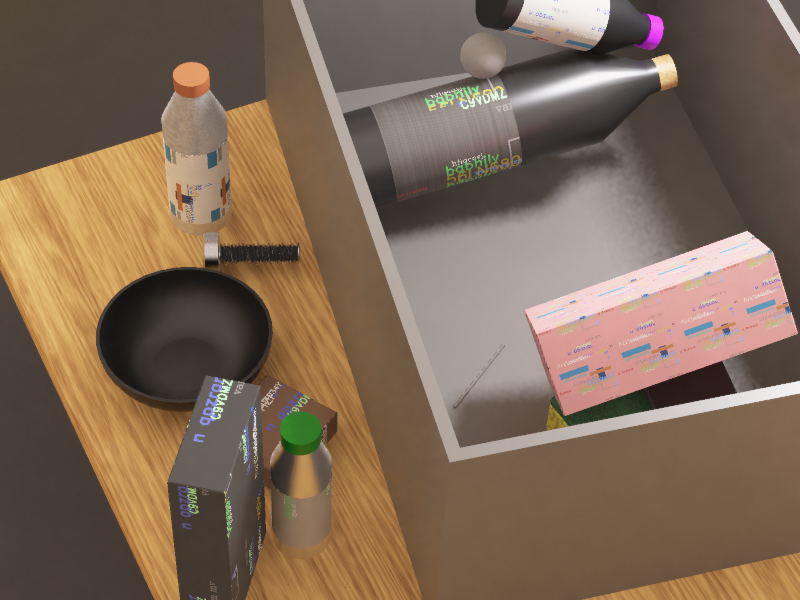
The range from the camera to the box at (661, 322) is 1.37 m.
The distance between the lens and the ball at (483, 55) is 1.52 m.
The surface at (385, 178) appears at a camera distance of 1.53 m.
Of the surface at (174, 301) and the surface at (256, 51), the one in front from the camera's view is the surface at (174, 301).
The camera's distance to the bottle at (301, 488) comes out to 1.30 m.
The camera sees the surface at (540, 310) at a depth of 1.43 m.
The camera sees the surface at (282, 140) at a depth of 1.65 m.
